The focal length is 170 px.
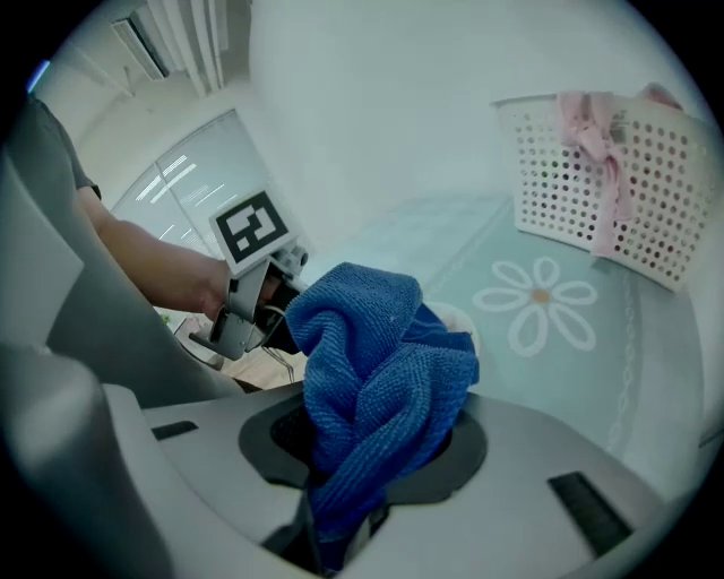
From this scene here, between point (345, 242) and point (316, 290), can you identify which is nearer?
point (316, 290)

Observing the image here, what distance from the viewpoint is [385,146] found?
589mm

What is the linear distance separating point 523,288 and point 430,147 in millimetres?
550

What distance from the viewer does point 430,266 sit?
265mm

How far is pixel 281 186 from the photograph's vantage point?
5.747 feet

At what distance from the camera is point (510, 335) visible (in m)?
0.14

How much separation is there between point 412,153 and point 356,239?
402 mm

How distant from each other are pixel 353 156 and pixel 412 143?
0.39m

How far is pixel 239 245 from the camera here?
4.79 inches

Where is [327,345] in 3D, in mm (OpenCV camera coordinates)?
(-16, 25, 73)

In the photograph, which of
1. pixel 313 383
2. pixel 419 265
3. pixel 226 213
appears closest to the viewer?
pixel 313 383

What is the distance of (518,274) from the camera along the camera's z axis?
17.9 cm

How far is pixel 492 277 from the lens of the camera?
19.5 cm

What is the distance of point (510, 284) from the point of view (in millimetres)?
175

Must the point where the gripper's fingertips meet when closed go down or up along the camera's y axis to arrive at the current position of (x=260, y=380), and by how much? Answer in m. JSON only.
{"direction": "down", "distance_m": 0.661}

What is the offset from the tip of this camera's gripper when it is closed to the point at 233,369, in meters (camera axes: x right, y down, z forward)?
(-1.274, 0.734, 1.246)

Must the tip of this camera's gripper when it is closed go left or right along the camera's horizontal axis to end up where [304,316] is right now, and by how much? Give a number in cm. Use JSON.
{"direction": "left", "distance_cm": 2.3}

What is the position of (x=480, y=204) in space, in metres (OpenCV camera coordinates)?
(0.297, -0.218, 0.363)

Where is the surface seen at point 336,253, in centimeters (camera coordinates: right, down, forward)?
(-7.8, -10.0, 47.6)

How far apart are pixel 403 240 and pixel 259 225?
308 millimetres

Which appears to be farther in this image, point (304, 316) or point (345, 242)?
point (345, 242)

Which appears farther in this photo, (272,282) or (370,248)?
(370,248)

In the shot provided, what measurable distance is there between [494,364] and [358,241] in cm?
43.5

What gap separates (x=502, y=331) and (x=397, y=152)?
28.30 inches

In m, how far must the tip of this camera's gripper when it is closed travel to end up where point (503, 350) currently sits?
0.14

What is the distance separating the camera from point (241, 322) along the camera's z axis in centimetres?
13.7

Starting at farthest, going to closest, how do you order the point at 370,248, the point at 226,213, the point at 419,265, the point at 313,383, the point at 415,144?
the point at 415,144 > the point at 370,248 > the point at 419,265 > the point at 226,213 > the point at 313,383
